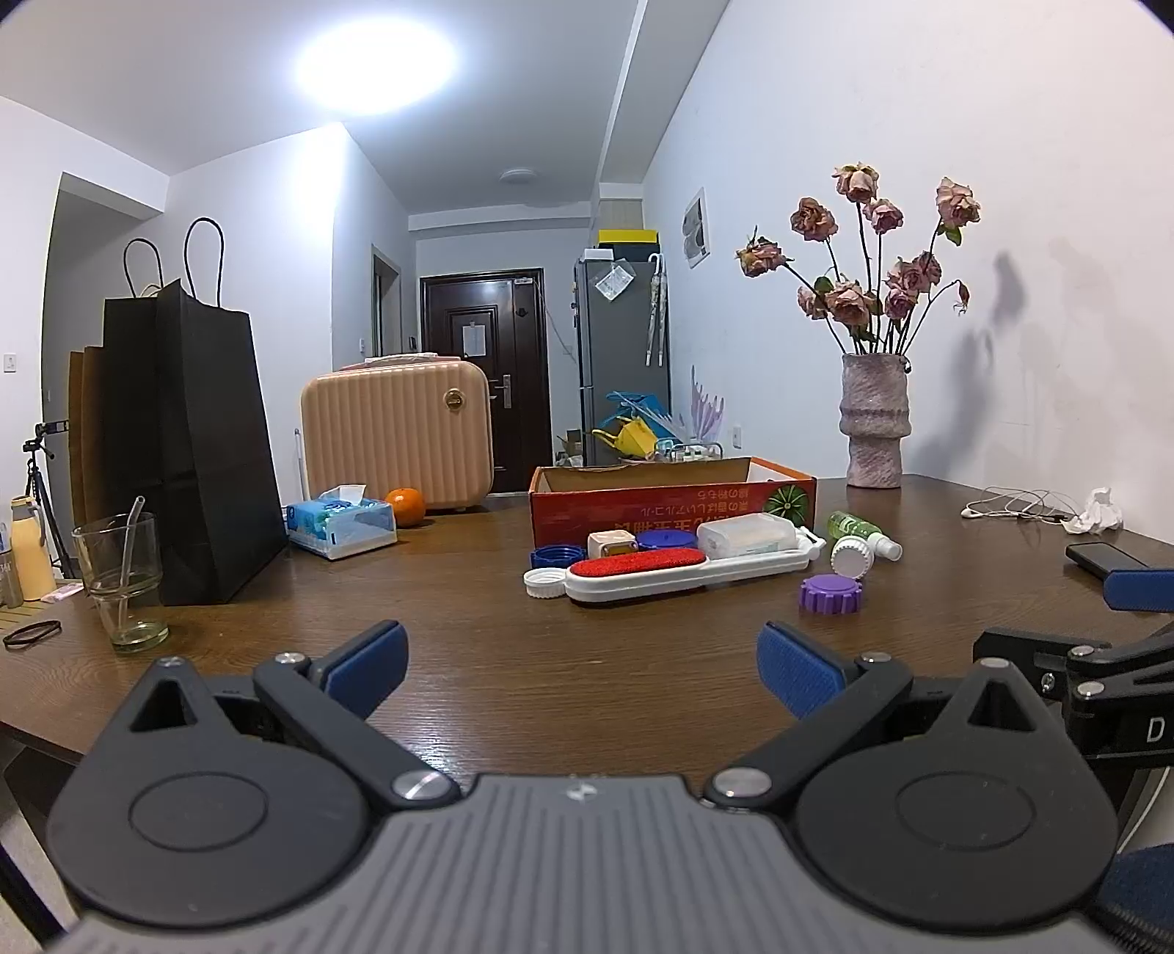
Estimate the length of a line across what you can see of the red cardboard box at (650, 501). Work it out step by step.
True size: about 32.8 cm
Edges: (530, 507), (814, 494)
Size in pixels = sqrt((814 - 530)^2 + (507 - 494)^2) = 284 px
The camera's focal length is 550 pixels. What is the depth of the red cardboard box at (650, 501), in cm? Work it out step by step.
Depth = focal length * true size / size in pixels = 550 * 32.8 / 284 = 63.5 cm
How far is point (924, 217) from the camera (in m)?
0.88
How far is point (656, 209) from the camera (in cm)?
335.2
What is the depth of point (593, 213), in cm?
429.5
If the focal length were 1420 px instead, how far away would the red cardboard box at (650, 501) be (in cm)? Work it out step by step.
Depth = focal length * true size / size in pixels = 1420 * 32.8 / 284 = 164.0 cm
